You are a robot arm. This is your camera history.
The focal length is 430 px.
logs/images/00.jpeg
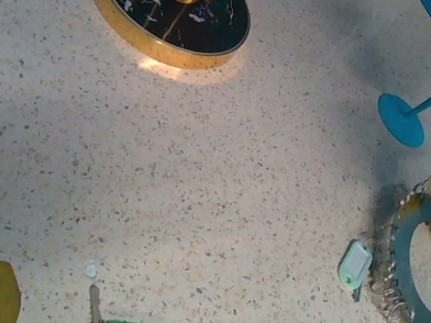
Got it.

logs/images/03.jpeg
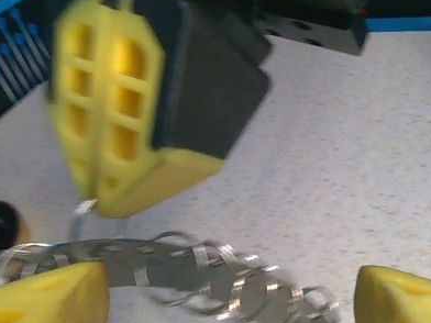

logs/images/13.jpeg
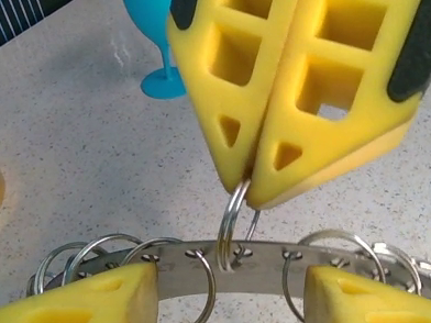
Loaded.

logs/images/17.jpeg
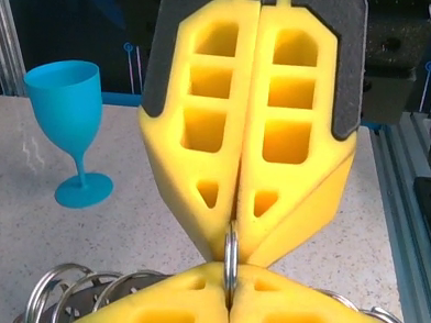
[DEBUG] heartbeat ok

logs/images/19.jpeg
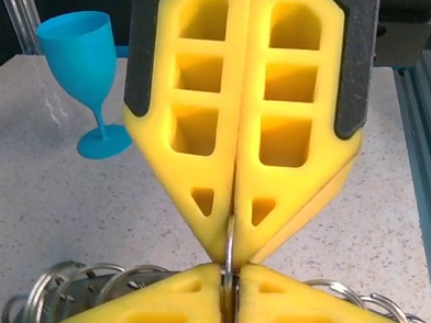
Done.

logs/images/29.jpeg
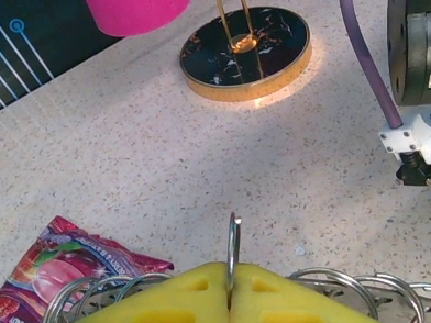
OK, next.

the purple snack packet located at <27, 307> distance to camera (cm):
33
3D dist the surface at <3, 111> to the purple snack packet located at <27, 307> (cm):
33
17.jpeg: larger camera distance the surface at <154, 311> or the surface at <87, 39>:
surface at <87, 39>
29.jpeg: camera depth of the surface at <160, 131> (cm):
46
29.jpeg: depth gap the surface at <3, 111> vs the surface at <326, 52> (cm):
10
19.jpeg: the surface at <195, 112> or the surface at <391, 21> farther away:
surface at <391, 21>
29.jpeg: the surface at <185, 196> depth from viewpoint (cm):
40
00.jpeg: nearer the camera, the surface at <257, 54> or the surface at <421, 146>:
surface at <257, 54>
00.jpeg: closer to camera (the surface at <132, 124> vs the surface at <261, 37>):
surface at <132, 124>
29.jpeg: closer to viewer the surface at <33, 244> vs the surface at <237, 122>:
surface at <33, 244>
